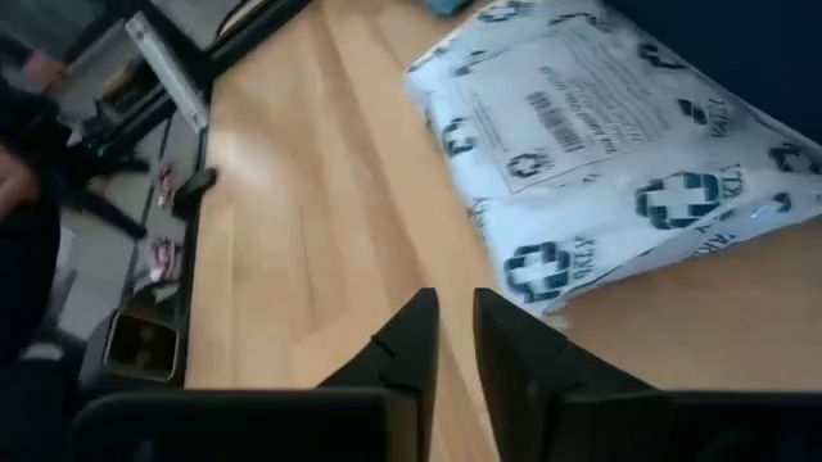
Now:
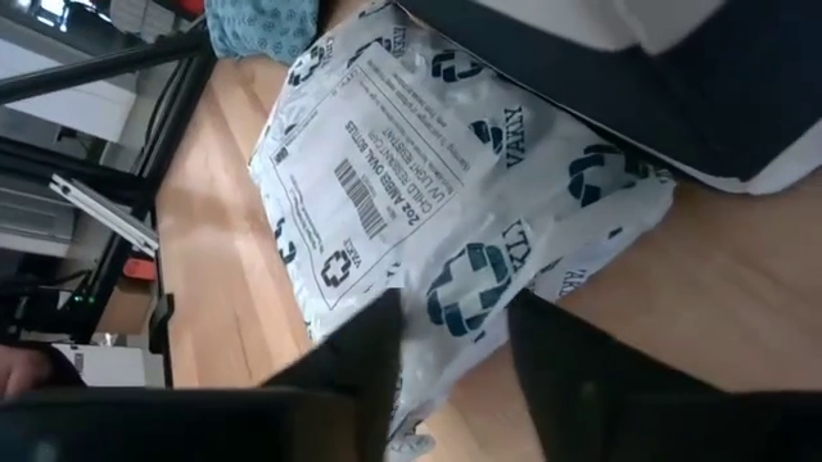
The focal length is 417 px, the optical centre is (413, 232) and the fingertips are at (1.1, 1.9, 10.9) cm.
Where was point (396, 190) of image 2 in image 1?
[596, 125]
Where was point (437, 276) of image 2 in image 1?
[644, 186]
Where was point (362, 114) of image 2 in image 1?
[564, 64]
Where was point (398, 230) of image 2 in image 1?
[596, 153]
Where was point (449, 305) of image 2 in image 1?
[656, 206]
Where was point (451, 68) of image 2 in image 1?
[655, 57]
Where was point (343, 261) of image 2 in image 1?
[533, 161]
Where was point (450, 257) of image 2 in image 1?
[657, 177]
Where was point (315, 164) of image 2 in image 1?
[503, 87]
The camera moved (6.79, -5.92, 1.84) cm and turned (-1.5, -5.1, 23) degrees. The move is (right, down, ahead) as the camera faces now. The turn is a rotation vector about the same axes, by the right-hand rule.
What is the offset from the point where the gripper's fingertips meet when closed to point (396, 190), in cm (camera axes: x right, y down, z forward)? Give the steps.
Same point in image 1: (596, 125)
Lens distortion: small
Corrected for the turn = (596, 125) rotated by (1.5, 5.1, -23) degrees = (581, 35)
Disparity in x = 581 − 396 = 185 px
Pixels from centre = 581 − 413 = 168 px
Depth = (focal length × move right − pixels from centre × move ahead) / disparity = (417 × 6.79 − 168 × 1.84) / 185 = (2831.43 − 309.12) / 185 = 2522.31 / 185 = 13.6 cm
Right of the camera = (x − centre x) × depth / focal length = (396 − 413) × 13.6 / 417 = -0.6 cm
Down from the camera = (y − centre y) × depth / focal length = (190 − 232) × 13.6 / 417 = -1.4 cm
From the fingertips = (right, down, depth) − fingertips = (-0.6, -1.4, 13.6) − (1.1, 1.9, 10.9) = (-1.7, -3.3, 2.7) cm
Would closing now pinch that exact spot? no
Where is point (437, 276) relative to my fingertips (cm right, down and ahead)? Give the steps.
Same point in image 1: (644, 186)
Lens distortion: small
Corrected for the turn = (644, 186) rotated by (1.5, 5.1, -23) degrees = (654, 73)
Disparity in x = 654 − 437 = 217 px
Pixels from centre = 654 − 413 = 241 px
Depth = (focal length × move right − pixels from centre × move ahead) / disparity = (417 × 6.79 − 241 × 1.84) / 217 = (2831.43 − 443.44) / 217 = 2387.99 / 217 = 11.0 cm
Right of the camera = (x − centre x) × depth / focal length = (437 − 413) × 11.0 / 417 = 0.6 cm
Down from the camera = (y − centre y) × depth / focal length = (276 − 232) × 11.0 / 417 = 1.2 cm
From the fingertips = (right, down, depth) − fingertips = (0.6, 1.2, 11.0) − (1.1, 1.9, 10.9) = (-0.5, -0.7, 0.1) cm
Would closing now pinch that exact spot? yes
